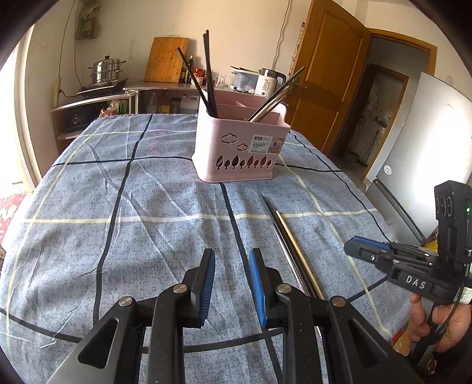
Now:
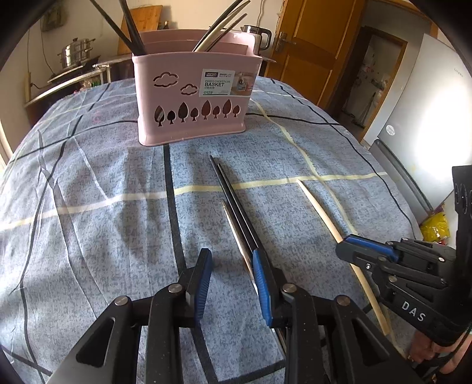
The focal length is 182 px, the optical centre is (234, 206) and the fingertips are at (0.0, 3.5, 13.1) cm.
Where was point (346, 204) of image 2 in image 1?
[341, 231]
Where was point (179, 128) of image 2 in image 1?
[230, 173]
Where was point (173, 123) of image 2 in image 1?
[227, 169]
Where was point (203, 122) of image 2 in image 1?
[246, 170]
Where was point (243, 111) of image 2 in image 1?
[273, 164]
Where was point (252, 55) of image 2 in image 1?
[285, 125]
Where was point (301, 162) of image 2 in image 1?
[311, 202]
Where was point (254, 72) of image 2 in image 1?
[284, 137]
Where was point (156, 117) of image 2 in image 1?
[217, 163]
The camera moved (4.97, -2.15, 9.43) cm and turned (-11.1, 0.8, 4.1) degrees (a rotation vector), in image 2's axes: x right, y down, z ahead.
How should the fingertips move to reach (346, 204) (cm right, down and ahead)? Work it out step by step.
Match in image 1: (341, 231)
Lens distortion: too large to triangulate
Depth by eye ~ 18.7 cm
Right of the camera ~ 13.5 cm
Down from the camera ~ -0.3 cm
From the fingertips = (right, down, depth) - fingertips = (13.5, -0.3, 18.7) - (0.0, 3.5, 13.1) = (13.5, -3.8, 5.6) cm
If I closed now, would that point be between the fingertips? no
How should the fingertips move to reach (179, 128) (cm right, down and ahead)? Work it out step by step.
Match in image 1: (230, 173)
Lens distortion: too large to triangulate
Depth by eye ~ 19.7 cm
Right of the camera ~ -6.6 cm
Down from the camera ~ -9.4 cm
From the fingertips = (right, down, depth) - fingertips = (-6.6, -9.4, 19.7) - (0.0, 3.5, 13.1) = (-6.6, -12.9, 6.6) cm
If I closed now, would that point be between the fingertips? no
